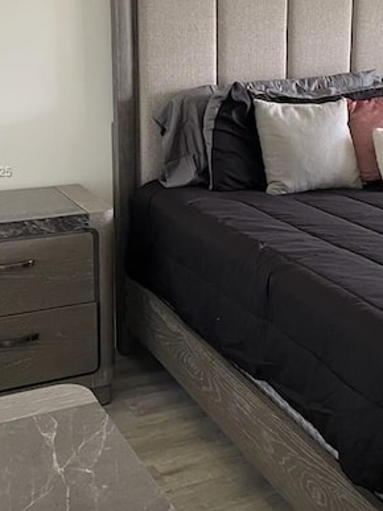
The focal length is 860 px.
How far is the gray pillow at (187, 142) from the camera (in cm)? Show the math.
Opposite edges: (194, 88), (175, 188)
Physical size ≈ 35.4 cm
Size in pixels = √((194 − 175)² + (188 − 88)²) = 102 px
Depth = focal length × physical size ÷ size in pixels = 860 × 35.4 ÷ 102 = 298.5 cm
